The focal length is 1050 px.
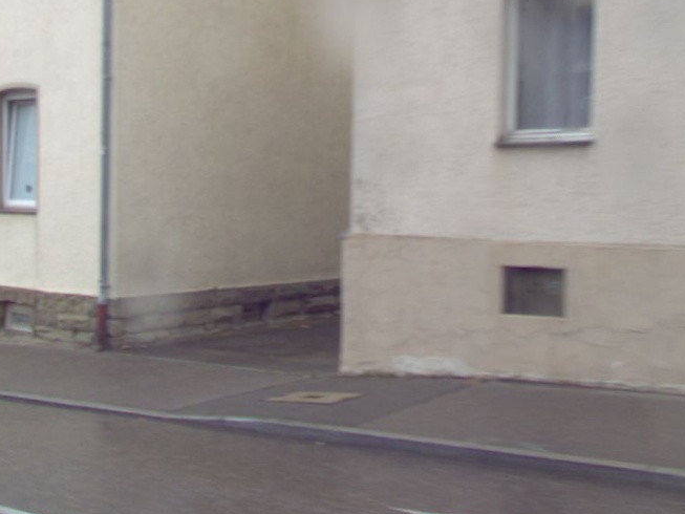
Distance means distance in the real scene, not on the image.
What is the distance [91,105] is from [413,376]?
17.4 ft

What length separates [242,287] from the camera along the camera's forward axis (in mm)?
14235

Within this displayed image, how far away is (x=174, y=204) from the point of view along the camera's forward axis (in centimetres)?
1307

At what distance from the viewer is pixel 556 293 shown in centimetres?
929

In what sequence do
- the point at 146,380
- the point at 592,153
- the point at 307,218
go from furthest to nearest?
the point at 307,218 > the point at 146,380 > the point at 592,153

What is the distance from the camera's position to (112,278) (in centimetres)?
1235

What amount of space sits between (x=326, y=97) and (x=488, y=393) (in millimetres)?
7495

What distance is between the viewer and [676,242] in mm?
8613

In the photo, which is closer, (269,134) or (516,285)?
(516,285)

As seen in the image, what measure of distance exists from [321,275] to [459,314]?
6.33 meters

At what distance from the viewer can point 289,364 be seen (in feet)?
37.2

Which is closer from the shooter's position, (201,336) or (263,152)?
(201,336)

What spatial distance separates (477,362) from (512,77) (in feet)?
8.25

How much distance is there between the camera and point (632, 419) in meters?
8.73

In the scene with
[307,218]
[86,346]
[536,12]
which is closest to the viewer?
[536,12]

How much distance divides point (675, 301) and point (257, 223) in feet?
23.2

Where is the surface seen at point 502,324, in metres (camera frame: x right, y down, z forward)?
(1.40, 0.58, 9.45)

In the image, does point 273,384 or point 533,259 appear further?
point 273,384

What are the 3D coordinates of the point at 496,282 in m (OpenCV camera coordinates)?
(1.35, 0.22, 9.45)

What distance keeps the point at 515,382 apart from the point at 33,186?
725 cm

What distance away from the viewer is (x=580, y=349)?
29.7 feet

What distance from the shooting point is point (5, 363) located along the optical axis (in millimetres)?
11664

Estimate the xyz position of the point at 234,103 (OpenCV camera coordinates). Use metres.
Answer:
(-1.46, -2.01, 13.98)
